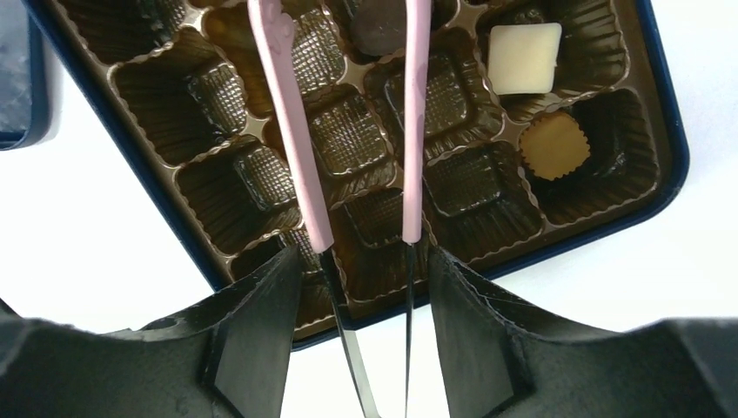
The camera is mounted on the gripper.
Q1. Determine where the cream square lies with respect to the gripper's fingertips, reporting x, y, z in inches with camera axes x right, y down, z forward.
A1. [2.6, -3.3, 0.1]

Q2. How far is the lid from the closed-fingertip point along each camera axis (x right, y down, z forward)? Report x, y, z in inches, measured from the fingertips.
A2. [-7.1, -3.0, 2.0]

